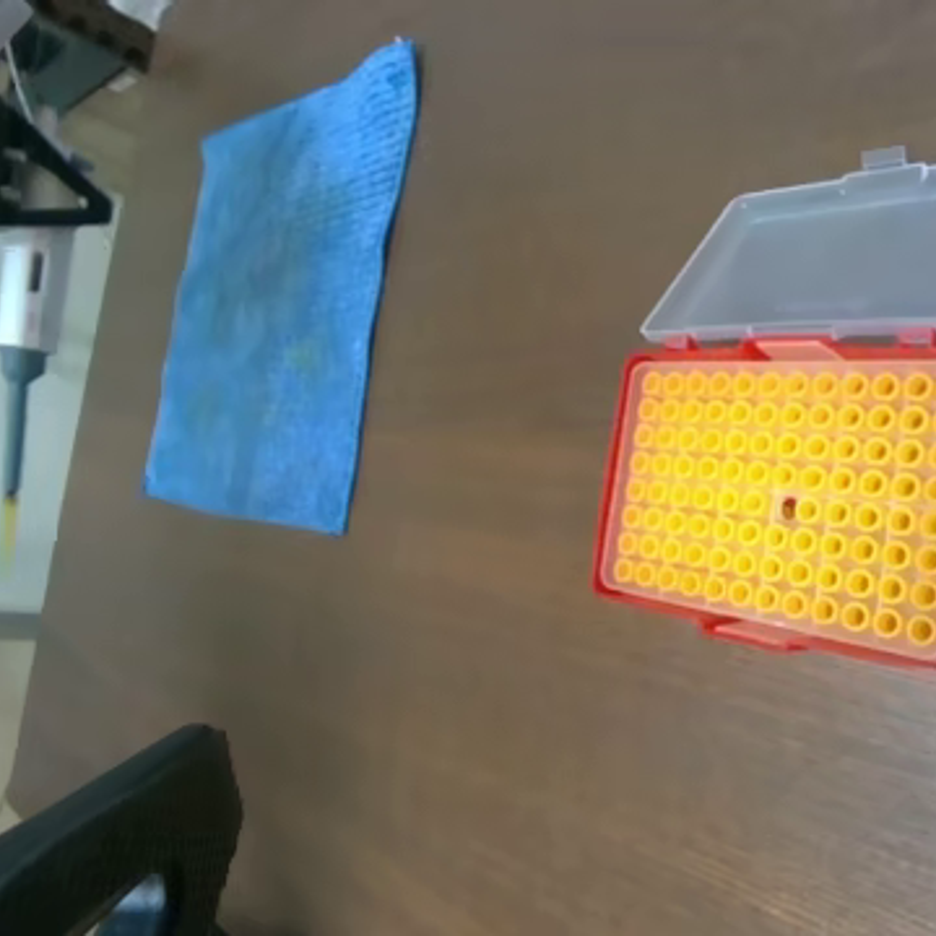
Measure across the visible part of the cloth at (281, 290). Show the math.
Actual size: about 30.2 cm
Edge pixels: (243, 515), (315, 92)
Size in the image = sqrt((315 - 243)^2 + (515 - 92)^2) = 429 px
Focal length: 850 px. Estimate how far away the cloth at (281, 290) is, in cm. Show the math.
Distance = focal length * actual size / size in the image = 850 * 30.2 / 429 = 59.8 cm
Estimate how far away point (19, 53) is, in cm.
120.2
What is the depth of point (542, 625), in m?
0.385
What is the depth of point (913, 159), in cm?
30.0
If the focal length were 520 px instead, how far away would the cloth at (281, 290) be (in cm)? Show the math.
Distance = focal length * actual size / size in the image = 520 * 30.2 / 429 = 36.6 cm
